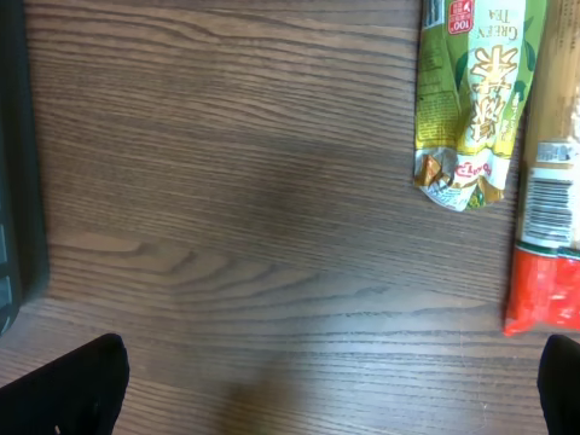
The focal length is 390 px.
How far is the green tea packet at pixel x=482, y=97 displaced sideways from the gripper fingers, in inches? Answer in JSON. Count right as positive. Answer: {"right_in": 3.0}
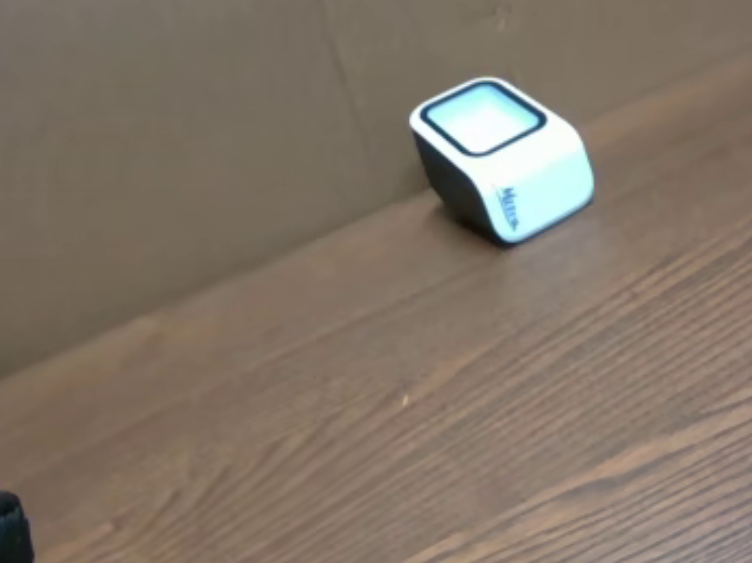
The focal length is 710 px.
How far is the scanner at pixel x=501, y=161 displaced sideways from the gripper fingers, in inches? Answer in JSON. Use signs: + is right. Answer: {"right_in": 3.1}
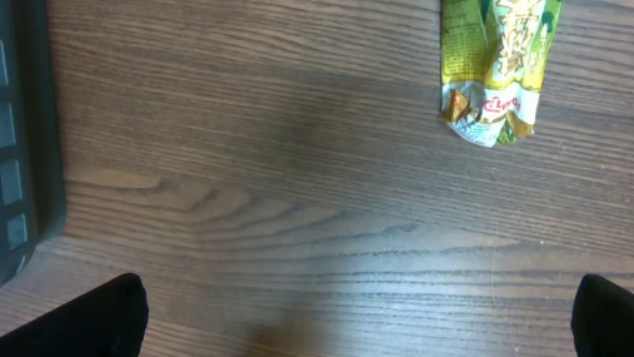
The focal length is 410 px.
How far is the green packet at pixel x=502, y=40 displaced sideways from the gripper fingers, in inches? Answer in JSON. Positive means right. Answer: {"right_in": 2.9}
